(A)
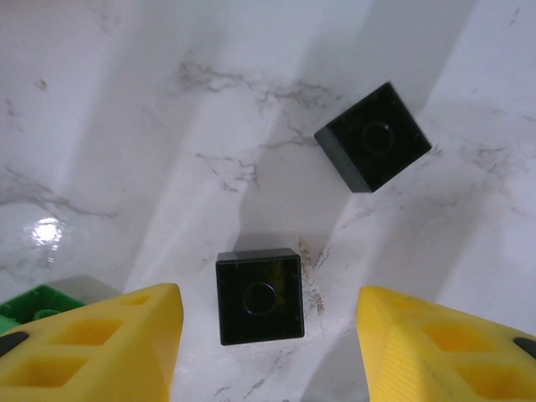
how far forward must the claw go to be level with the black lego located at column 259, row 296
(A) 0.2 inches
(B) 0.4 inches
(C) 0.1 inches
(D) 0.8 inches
(D)
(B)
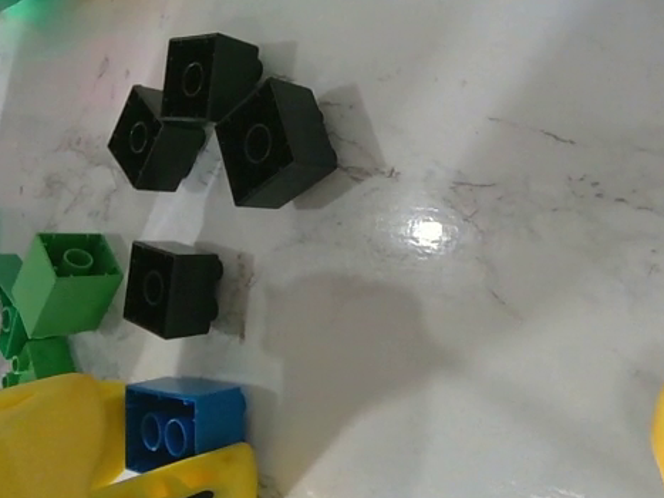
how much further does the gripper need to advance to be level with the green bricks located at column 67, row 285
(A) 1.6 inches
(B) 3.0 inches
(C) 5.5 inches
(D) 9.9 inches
(C)
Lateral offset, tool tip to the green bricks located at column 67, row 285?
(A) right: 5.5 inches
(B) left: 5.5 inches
(B)
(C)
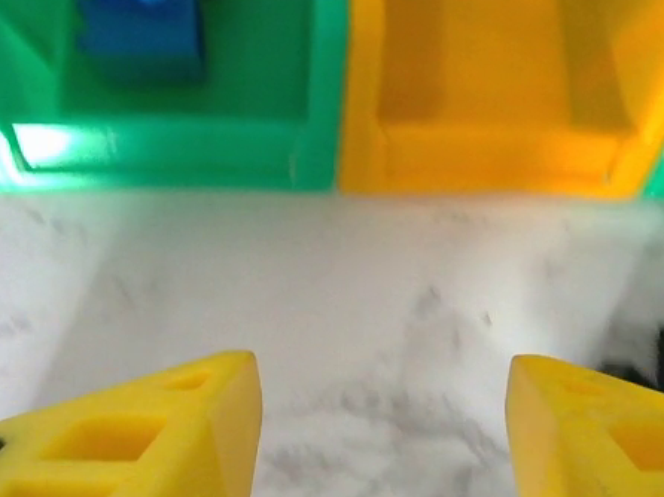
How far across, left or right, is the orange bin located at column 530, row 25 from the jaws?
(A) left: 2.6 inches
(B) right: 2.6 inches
(B)
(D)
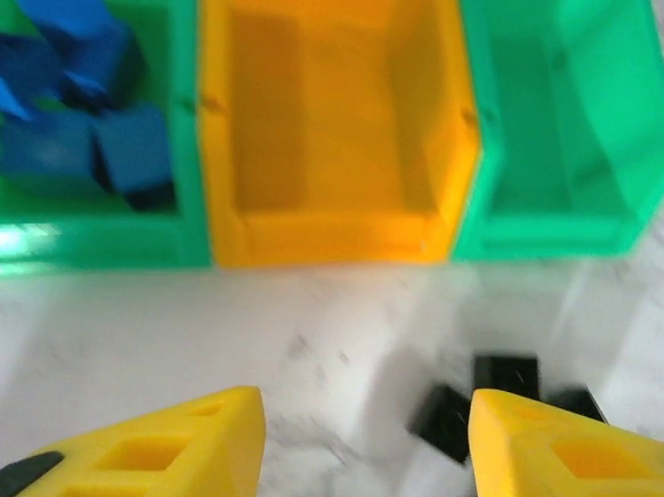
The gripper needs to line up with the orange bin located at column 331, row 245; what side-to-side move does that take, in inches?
Left: 0.8 inches.
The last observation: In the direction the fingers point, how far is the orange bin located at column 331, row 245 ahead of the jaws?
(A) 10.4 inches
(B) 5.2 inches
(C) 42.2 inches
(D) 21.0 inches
(B)
